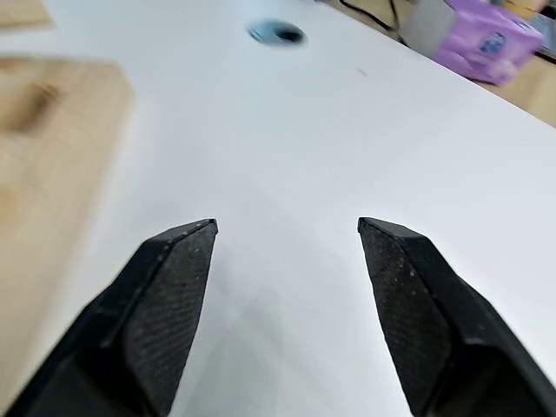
Given the point at 34,185 and the point at 93,204, return the one closer to the camera.

point at 34,185

Given the point at 393,251 and the point at 290,351, return the one closer to the camera.

point at 393,251

Given the point at 117,193 and the point at 183,233, return the one closer to the camera.

point at 183,233

What is the distance between the point at 34,185 and the point at 220,353, measured point to point? Give it in centimetres.

10.7

distance from camera to the point at 220,353? Give it in centimetres.

10.8

